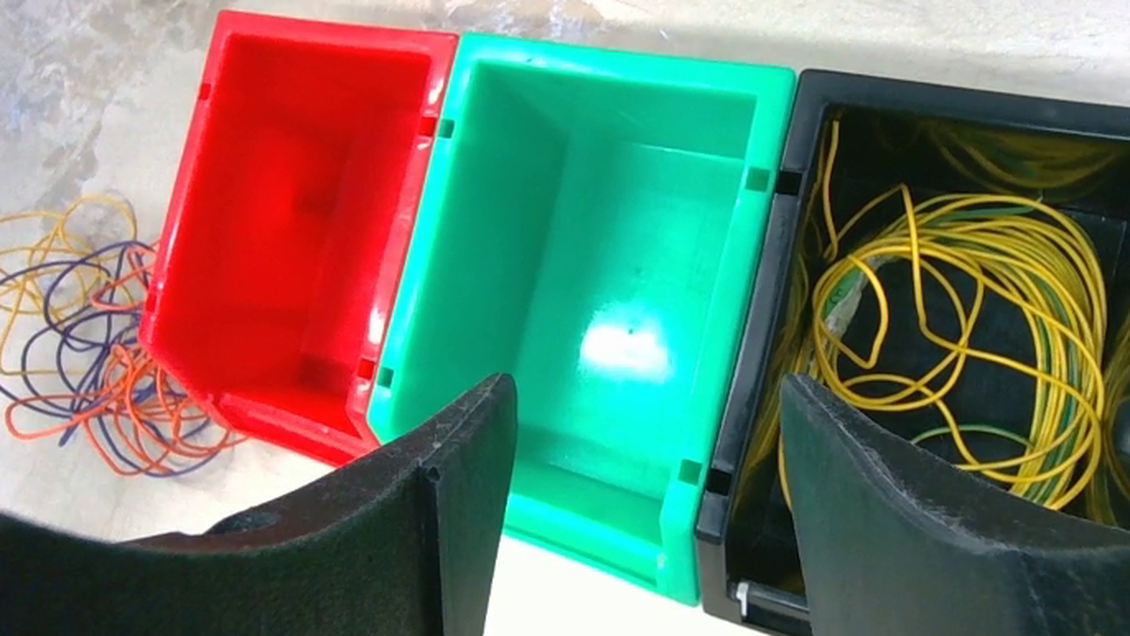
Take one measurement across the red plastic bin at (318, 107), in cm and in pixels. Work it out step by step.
True size ≈ 17.7 cm
Edges: (249, 433), (331, 23)
Size in the image = √((331 - 249)² + (433 - 23)²) = 418 px
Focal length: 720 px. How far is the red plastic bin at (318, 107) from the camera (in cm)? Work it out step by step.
Distance from the camera = focal length · true size / size in the image = 720 · 17.7 / 418 = 30.5 cm
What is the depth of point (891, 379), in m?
0.26
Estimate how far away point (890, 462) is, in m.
0.09
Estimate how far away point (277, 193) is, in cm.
32.7
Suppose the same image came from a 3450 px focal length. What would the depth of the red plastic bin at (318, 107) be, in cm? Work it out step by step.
Distance from the camera = focal length · true size / size in the image = 3450 · 17.7 / 418 = 146.1 cm
